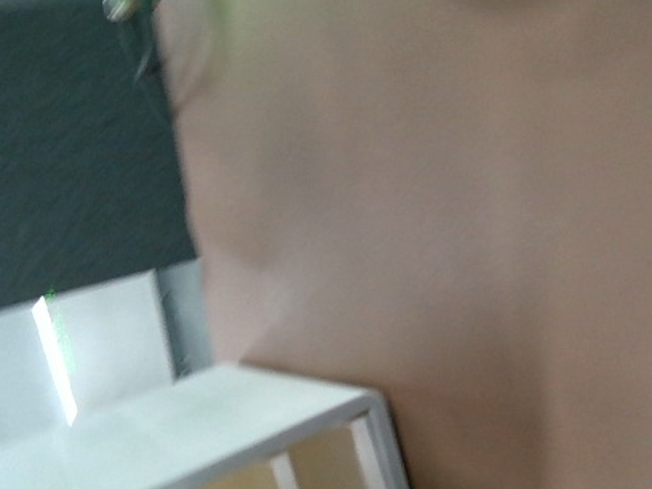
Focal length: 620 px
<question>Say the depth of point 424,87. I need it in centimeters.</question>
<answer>33.5 centimeters</answer>
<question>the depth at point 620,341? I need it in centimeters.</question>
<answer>25.7 centimeters</answer>
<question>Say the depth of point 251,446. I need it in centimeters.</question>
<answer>39.7 centimeters</answer>
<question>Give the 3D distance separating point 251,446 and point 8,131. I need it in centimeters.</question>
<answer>258.7 centimeters</answer>
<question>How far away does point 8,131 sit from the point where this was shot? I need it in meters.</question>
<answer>2.591 meters</answer>
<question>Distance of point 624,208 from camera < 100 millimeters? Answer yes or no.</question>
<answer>No</answer>
